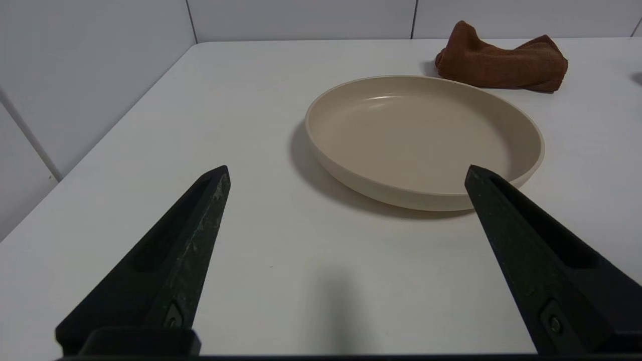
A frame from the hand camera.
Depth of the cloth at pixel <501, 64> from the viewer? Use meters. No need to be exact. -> About 0.40 m from the camera.
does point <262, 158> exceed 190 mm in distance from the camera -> Yes.
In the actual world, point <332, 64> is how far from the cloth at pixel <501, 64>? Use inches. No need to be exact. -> About 9 in apart.
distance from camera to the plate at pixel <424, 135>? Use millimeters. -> Estimated at 334 mm.
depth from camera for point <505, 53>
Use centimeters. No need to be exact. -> Its depth is about 41 cm.
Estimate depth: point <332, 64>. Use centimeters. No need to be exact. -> Roughly 48 cm.
